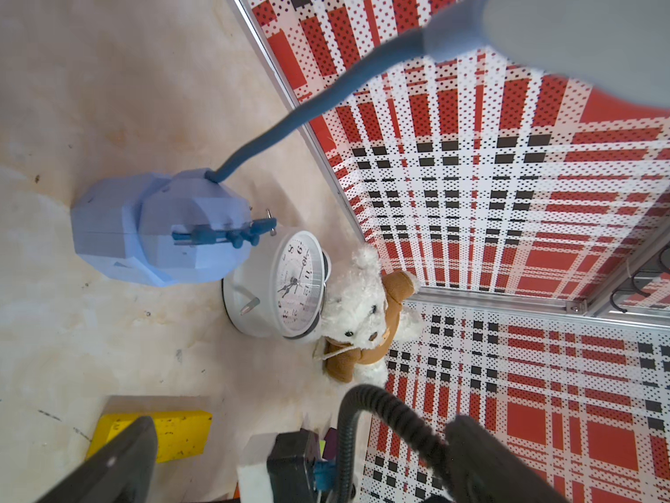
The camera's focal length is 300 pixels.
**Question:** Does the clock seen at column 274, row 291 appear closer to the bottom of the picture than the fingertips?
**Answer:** no

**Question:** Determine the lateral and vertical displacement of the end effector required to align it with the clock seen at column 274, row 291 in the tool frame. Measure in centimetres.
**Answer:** 2 centimetres to the left, 5 centimetres down

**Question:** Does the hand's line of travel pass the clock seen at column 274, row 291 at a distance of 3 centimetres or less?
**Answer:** no

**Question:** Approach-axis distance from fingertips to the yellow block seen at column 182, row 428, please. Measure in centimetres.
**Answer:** ~9 centimetres

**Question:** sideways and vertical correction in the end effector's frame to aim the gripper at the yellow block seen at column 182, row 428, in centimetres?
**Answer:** 9 centimetres to the left, 12 centimetres down

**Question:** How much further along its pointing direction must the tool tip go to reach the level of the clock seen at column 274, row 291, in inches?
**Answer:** ~6 inches

